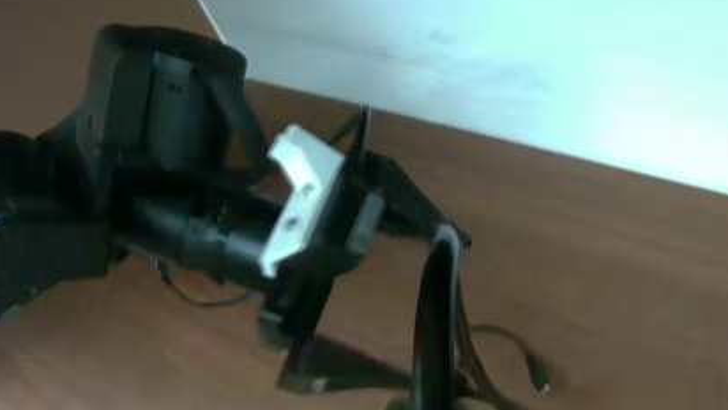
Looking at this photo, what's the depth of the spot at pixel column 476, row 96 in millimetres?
876mm or so.
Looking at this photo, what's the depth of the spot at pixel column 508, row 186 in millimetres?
838mm or so.
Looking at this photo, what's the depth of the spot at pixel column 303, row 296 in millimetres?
328mm or so.
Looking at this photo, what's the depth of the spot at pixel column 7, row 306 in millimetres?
301mm or so.
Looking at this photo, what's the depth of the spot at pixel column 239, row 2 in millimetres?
1073mm or so.
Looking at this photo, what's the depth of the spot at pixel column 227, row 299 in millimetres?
858mm or so.
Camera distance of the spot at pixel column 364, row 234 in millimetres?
267mm.
